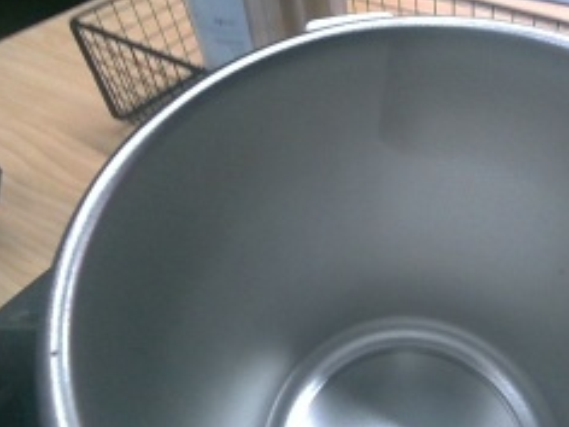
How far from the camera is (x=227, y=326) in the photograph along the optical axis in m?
0.107

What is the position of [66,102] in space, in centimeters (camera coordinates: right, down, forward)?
(-16.9, -8.8, 44.2)

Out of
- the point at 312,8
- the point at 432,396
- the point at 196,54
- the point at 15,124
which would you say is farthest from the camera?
the point at 196,54

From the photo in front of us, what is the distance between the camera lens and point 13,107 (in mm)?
448

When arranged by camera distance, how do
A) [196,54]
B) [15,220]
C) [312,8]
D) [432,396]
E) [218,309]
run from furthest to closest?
[196,54], [15,220], [312,8], [432,396], [218,309]

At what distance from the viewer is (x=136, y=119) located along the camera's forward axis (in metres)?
0.396

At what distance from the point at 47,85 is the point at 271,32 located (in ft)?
0.900

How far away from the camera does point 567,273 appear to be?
0.104m

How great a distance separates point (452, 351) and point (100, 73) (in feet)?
1.029

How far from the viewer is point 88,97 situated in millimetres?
441

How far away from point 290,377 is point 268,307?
2.2cm

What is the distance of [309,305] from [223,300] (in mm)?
33

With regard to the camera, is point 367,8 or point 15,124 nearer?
point 15,124

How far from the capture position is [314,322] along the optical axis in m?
0.133

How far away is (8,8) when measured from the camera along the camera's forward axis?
0.989 metres

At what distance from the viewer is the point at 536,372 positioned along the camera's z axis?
4.69 inches

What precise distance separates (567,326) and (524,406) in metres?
0.025

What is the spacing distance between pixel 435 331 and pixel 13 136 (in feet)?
1.229

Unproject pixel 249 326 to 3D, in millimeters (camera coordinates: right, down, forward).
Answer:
(-7, 24, 114)

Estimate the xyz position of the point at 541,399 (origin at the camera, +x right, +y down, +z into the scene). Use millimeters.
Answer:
(61, 44, 117)

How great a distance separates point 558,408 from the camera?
0.112 metres

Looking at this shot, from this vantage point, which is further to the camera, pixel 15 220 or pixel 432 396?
pixel 15 220

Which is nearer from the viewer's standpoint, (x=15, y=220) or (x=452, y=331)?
(x=452, y=331)
